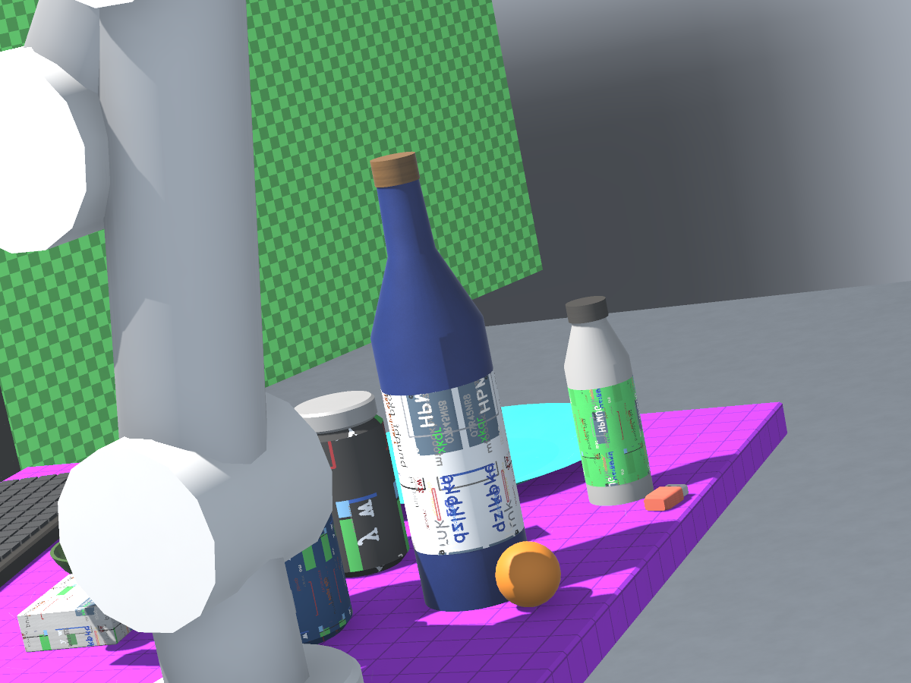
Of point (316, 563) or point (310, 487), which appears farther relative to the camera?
point (316, 563)

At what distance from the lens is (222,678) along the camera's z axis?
49.53 inches

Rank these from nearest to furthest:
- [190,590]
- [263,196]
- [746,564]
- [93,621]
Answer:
[190,590] < [93,621] < [746,564] < [263,196]

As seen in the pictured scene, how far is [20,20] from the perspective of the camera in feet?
18.97

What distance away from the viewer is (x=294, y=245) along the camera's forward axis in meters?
6.54

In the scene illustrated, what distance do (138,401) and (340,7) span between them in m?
5.58

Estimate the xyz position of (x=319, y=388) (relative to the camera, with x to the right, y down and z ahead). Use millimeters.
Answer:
(-386, 132, 6290)

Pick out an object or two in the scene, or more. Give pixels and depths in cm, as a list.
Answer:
- bottle (605, 407): 162.4 cm

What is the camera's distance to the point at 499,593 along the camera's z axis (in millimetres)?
1469

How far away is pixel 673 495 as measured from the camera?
1606mm

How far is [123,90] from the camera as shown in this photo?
3.847ft

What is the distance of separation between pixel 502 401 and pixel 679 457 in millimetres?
3962

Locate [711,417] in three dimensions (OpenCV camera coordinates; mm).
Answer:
(211, 63, 1831)

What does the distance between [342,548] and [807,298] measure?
4740 mm

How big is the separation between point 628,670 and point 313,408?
7.137 feet

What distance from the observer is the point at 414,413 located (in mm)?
1446

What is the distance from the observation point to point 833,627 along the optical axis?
3675mm

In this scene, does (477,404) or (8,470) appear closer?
(477,404)
